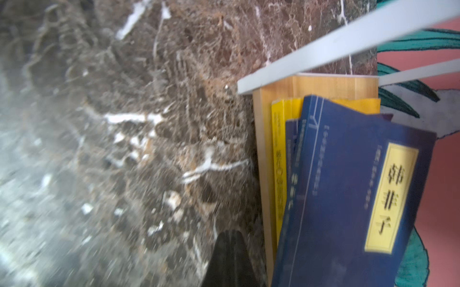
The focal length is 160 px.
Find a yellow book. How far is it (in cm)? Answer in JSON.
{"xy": [286, 109], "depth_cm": 12.7}
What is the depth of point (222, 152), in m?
0.161
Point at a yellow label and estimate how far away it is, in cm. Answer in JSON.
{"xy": [401, 156], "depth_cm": 14.4}
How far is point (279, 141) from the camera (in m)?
0.133
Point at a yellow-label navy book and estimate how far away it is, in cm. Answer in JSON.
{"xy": [361, 159], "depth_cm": 13.3}
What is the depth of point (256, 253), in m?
0.191
